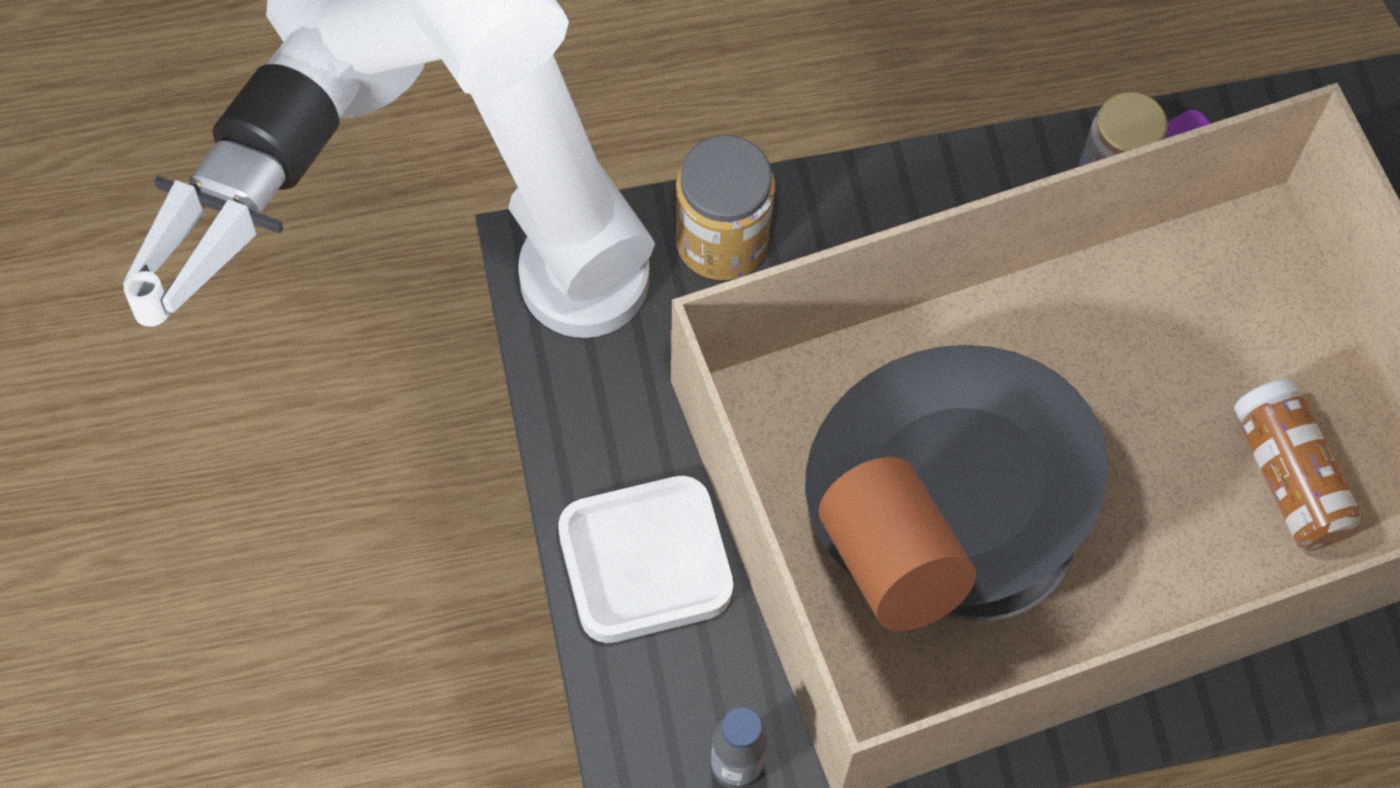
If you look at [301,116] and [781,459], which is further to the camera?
[781,459]

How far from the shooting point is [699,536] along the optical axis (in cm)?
209.5

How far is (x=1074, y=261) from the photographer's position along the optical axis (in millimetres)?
2200

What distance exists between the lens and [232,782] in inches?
103.22

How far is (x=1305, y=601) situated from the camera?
1.947m

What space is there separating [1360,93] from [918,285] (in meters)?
0.479

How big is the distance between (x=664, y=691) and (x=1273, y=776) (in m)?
0.896

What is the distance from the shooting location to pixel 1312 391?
2156 mm

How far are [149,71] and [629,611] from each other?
1.210m

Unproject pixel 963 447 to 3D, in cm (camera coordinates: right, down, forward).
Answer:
(22.1, 4.5, 205.9)

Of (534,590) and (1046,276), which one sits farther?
(534,590)

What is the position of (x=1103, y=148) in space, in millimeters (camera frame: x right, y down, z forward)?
(354, -215, 2154)

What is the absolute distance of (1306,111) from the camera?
6.888ft

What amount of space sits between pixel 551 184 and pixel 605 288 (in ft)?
0.674

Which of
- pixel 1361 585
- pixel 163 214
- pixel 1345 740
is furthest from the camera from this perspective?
pixel 1345 740

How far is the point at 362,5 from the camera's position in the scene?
5.839ft

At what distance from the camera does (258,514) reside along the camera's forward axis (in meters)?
2.737

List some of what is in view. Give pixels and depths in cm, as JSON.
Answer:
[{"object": "plate", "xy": [976, 456], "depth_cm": 205.2}, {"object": "jar", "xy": [724, 207], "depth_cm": 207.5}]
